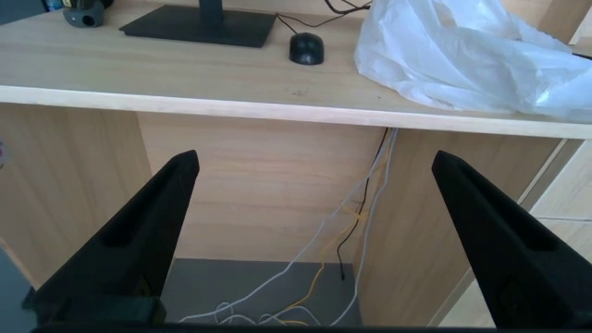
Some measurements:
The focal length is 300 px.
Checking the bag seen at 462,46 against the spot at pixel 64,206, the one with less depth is the bag seen at 462,46.
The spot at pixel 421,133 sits 70 cm from the camera.
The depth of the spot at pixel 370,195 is 95 cm.
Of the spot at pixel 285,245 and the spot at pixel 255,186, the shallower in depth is the spot at pixel 255,186.
